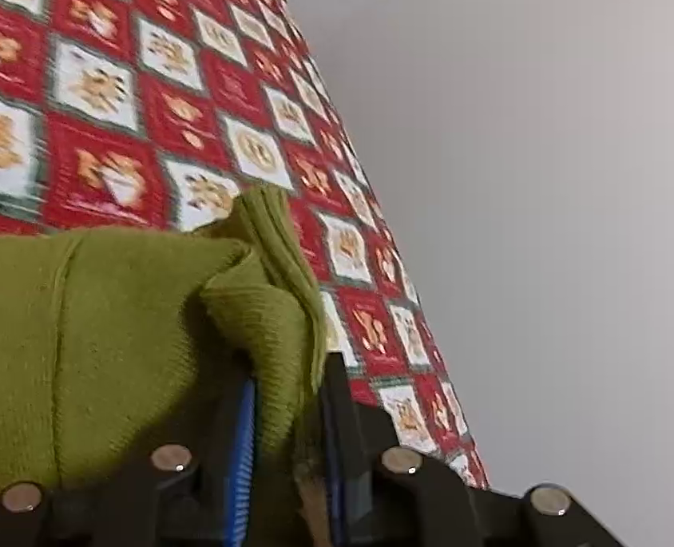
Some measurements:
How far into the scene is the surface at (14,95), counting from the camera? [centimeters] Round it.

25

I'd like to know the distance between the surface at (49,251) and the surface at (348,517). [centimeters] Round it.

11

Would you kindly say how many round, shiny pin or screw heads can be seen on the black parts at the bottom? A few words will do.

Four round heads

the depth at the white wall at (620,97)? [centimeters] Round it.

98

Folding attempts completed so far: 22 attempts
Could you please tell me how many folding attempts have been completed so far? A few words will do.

22 attempts

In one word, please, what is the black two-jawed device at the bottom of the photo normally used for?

Gripping

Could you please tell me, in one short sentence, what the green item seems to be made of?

It seems to be made of a soft knitted fabric.

